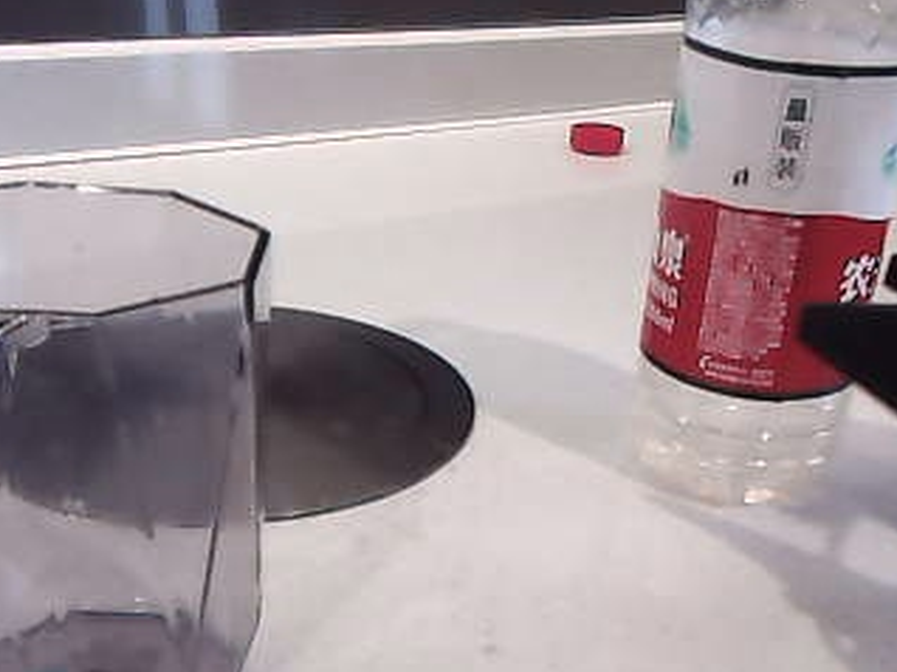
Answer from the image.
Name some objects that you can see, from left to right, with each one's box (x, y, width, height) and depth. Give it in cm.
- black round disc: [262, 308, 212, 212]; 42.7 cm
- red bottle cap: [570, 121, 56, 34]; 77.7 cm

